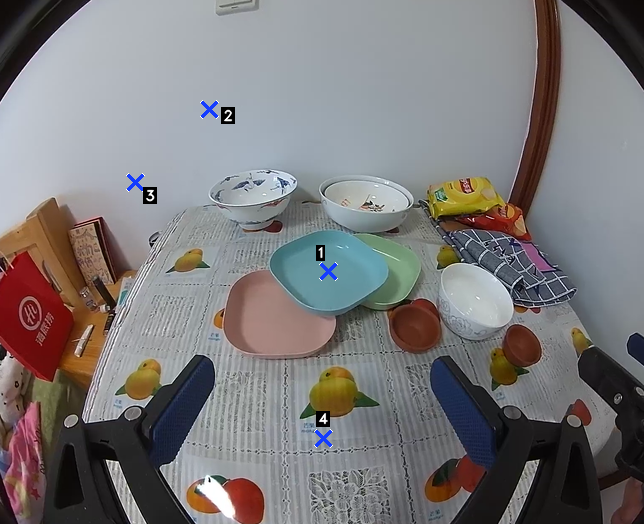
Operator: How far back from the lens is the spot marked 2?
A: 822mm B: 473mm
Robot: B
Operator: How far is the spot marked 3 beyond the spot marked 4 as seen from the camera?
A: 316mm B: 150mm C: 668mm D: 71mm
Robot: A
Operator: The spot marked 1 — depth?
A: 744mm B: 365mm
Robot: B
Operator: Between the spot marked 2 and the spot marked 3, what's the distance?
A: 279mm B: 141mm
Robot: A
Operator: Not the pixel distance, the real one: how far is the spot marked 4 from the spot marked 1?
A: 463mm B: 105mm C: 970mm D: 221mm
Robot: D
